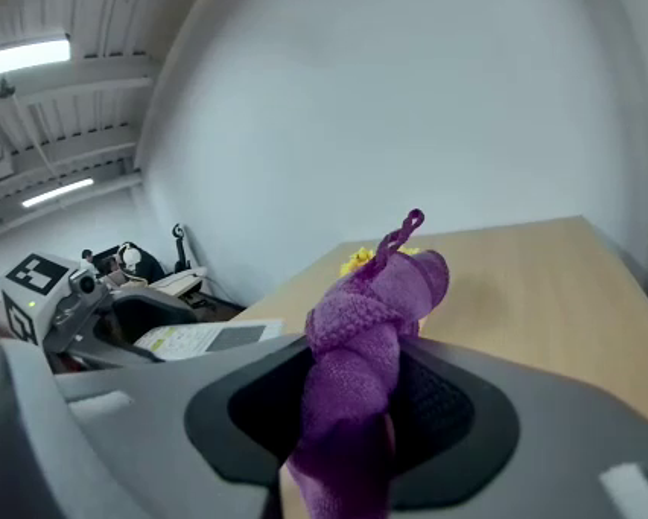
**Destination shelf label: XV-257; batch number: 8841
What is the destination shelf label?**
XV-257

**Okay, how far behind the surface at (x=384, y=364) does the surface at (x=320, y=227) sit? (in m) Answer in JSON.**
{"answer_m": 1.097}

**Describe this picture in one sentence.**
A gripper's view of a twisted purple cloth held up in front of a light wooden table, with a plain white wall behind it and other equipment and people off to the left.

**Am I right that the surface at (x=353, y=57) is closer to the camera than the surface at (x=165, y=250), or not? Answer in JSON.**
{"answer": true}

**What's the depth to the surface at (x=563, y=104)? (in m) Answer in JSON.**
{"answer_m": 0.332}

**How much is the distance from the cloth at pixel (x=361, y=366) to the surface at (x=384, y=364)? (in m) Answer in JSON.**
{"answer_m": 0.009}

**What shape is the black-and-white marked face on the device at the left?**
Roughly square

